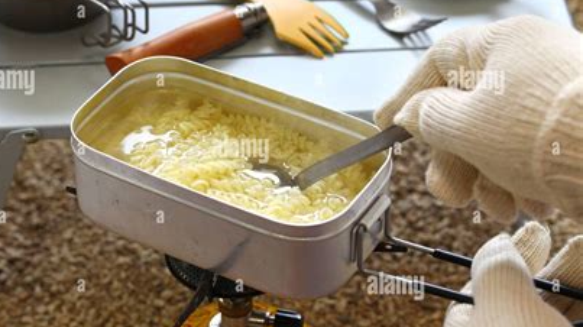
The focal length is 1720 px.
[request] Please report the distance between the lens and the aluminum mess tin at pixel (219, 219). I need it in inches. No need to be exact.
[reply] 32 inches
[request] The knife with wooden handle closer than 29 inches to the lens? Reply YES or NO.
[reply] NO
[request] Depth reading at the point at (353, 239)? I need it in inches. No need to be exact.
[reply] 32 inches
[request] Could you estimate how far the point at (294, 181) is from the camera? I need it in inches. No need to be exact.
[reply] 34 inches
[request] I need to know: is the point at (168, 149) over 50 inches from the camera? Reply YES or NO.
[reply] NO
[request] From where this photo was taken, how far away is the point at (197, 209)? I need it in inches. No need to be exact.
[reply] 32 inches
